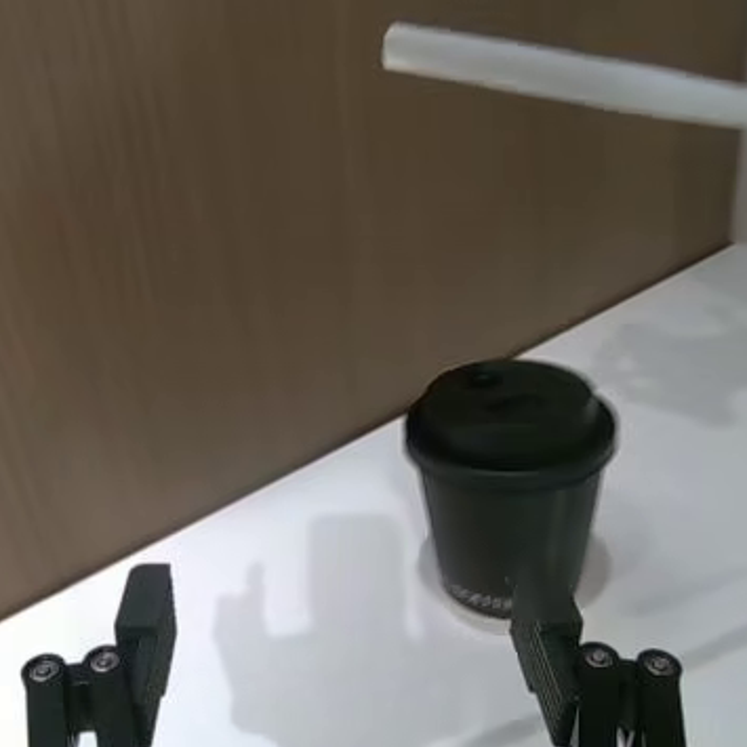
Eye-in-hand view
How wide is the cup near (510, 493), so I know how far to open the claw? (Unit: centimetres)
around 7.8 centimetres
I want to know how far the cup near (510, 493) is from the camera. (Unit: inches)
around 12.3 inches
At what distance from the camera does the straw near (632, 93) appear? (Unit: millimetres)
around 171 millimetres
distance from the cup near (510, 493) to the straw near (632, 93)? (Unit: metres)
around 0.172 metres
